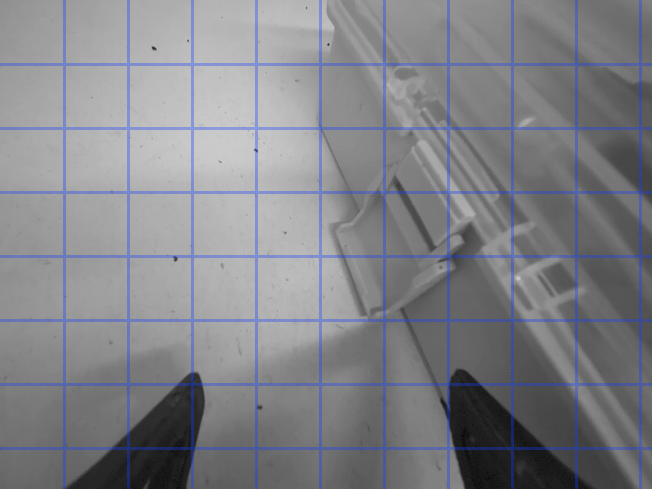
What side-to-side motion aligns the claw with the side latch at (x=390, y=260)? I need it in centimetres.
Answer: right: 3.2 cm
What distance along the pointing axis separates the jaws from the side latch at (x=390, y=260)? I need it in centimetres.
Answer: 5.0 cm
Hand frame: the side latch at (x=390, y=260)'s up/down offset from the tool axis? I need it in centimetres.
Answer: up: 1.6 cm
